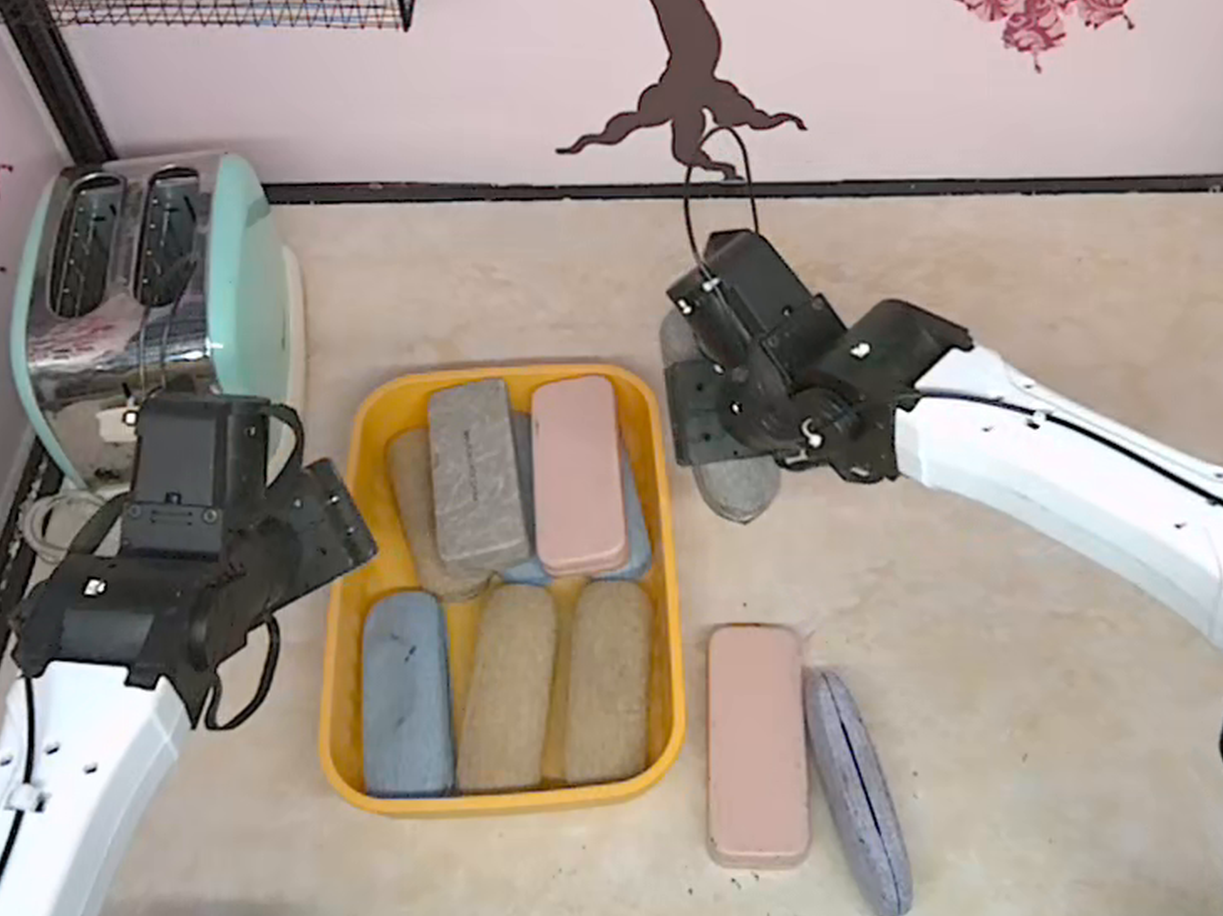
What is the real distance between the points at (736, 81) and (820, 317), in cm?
57.8
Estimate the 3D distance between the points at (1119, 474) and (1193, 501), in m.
0.031
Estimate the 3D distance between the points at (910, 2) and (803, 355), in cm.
59.2
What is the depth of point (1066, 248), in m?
1.190
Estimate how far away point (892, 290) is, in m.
1.161
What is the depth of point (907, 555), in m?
0.982
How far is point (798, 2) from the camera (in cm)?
113.8
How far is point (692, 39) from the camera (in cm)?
116.2
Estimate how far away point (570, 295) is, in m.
1.157
